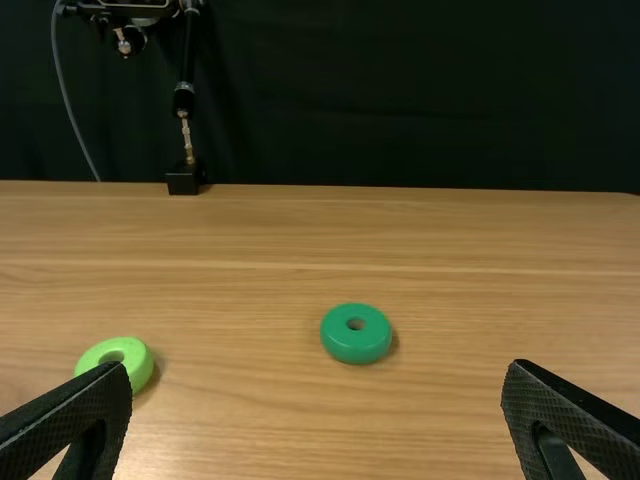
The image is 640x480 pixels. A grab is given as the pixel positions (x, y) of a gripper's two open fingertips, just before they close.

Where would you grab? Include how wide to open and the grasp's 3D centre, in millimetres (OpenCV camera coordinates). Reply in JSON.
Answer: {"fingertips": [[308, 335], [403, 344]], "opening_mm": 78, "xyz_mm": [35, 81, 322]}

